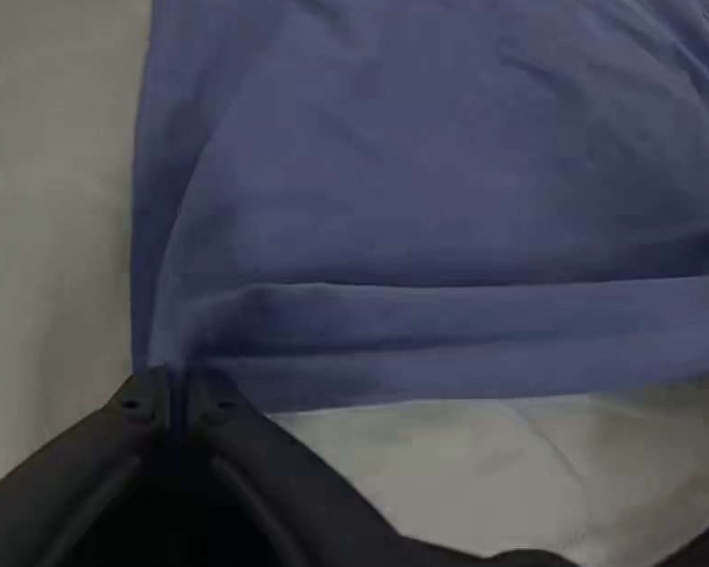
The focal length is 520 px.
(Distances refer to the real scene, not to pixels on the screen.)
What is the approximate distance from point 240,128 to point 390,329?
118 mm

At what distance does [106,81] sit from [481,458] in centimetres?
25.9

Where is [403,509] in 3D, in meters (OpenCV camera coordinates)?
(0.024, 0.088, 0.196)

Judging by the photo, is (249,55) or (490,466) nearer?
(490,466)

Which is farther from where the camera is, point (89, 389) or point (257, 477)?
point (89, 389)

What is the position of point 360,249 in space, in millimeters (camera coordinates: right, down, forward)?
(3, -14, 222)

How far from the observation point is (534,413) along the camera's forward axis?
0.223 m

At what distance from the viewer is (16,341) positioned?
177 mm

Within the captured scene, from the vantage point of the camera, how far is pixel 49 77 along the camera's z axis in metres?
0.228

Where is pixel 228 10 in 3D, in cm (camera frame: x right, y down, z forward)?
(-6.7, -15.8, 26.3)

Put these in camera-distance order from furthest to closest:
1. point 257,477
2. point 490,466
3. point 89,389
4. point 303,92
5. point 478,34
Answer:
point 478,34, point 303,92, point 490,466, point 89,389, point 257,477

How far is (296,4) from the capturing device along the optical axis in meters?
0.274

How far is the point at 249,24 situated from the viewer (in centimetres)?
26.1

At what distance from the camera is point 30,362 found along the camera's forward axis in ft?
0.578

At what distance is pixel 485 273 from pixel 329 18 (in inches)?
6.68

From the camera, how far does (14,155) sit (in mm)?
206

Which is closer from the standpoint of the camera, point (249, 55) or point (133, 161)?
point (133, 161)

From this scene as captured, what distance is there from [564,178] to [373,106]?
0.376ft

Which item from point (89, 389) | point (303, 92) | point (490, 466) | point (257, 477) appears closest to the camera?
point (257, 477)

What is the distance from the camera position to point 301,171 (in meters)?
0.232

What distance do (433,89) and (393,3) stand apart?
71 millimetres

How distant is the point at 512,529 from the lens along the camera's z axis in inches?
8.01

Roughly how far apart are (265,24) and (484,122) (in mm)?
136
